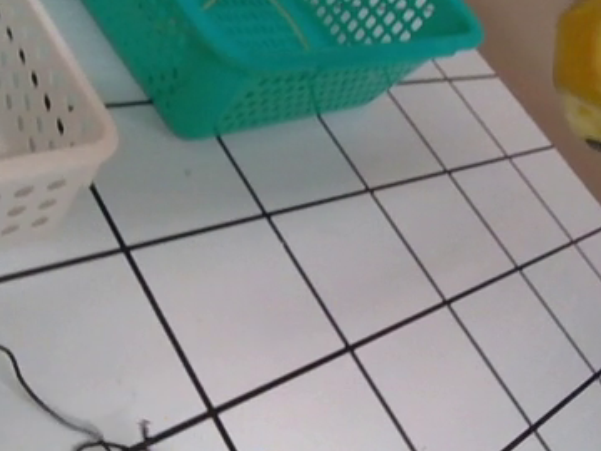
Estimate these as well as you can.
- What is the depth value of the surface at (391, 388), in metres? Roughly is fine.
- 0.39 m.
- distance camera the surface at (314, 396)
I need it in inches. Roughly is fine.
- 14 in.
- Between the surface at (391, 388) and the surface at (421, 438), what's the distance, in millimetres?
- 33 mm.
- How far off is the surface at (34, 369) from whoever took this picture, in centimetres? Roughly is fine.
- 30 cm.
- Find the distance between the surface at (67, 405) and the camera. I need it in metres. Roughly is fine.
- 0.30 m.
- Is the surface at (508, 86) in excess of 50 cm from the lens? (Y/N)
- Y.
